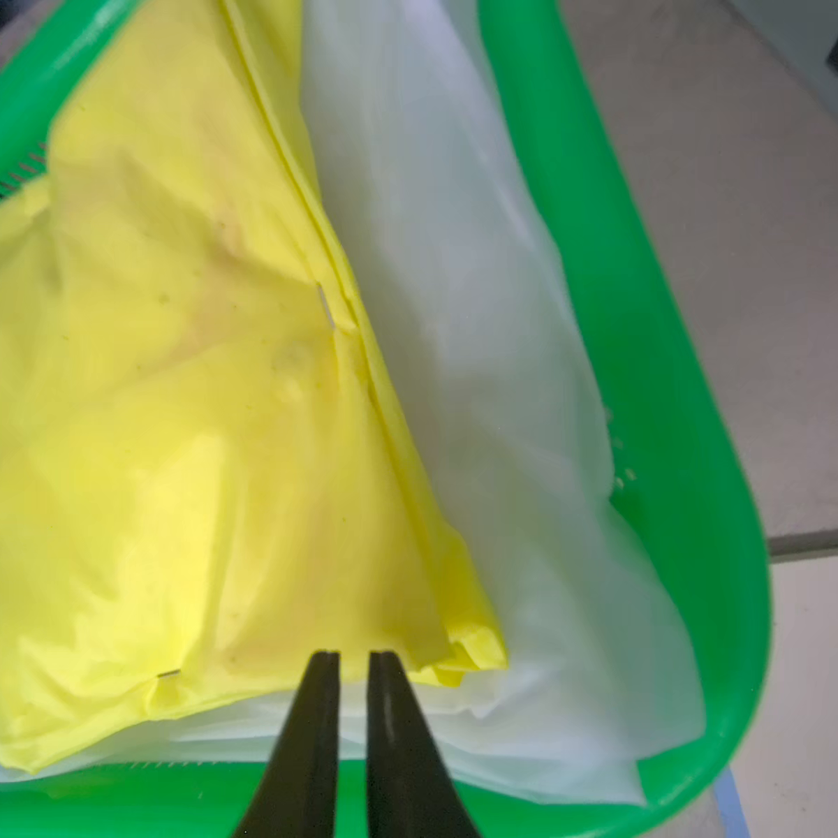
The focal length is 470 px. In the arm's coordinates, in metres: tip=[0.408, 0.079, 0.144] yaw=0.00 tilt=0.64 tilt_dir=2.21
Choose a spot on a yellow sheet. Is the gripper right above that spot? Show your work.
Yellow sheet: pixel (185, 522)
Where the gripper would land: (381, 653)
Error right in the picture ≈ -0.061 m
Error up in the picture ≈ 0.023 m
Picture right, in the arm's axes = (cos(yaw), sin(yaw)) = (cos(0.00), sin(0.00)) = (1.000, 0.000)
Picture up, in the arm's axes = (-sin(yaw), cos(yaw)) = (0.000, 1.000)
Move = error right · picture right + error up · picture up = -0.061 · (1.000, 0.000) + 0.023 · (0.000, 1.000) = (-0.061, 0.023) m
Goal = tip + move = (0.408, 0.079) + (-0.061, 0.023) = (0.347, 0.102) m
Distance to move = √((-0.061)² + 0.023²) = 0.065 m
Lined up (within 0.02 m)? 0.065 ≥ 0.02, so no
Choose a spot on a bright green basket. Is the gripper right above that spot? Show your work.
Bright green basket: pixel (683, 498)
Where the gripper would land: (381, 653)
Error right in the picture ≈ 0.062 m
Error up in the picture ≈ 0.034 m
Picture right, in the arm's axes = (cos(yaw), sin(yaw)) = (cos(0.00), sin(0.00)) = (1.000, 0.000)
Picture up, in the arm's axes = (-sin(yaw), cos(yaw)) = (0.000, 1.000)
Move = error right · picture right + error up · picture up = 0.062 · (1.000, 0.000) + 0.034 · (0.000, 1.000) = (0.062, 0.034) m
Goal = tip + move = (0.408, 0.079) + (0.062, 0.034) = (0.470, 0.113) m
Distance to move = √(0.062² + 0.034²) = 0.071 m
Lined up (within 0.02 m)? 0.071 ≥ 0.02, so no
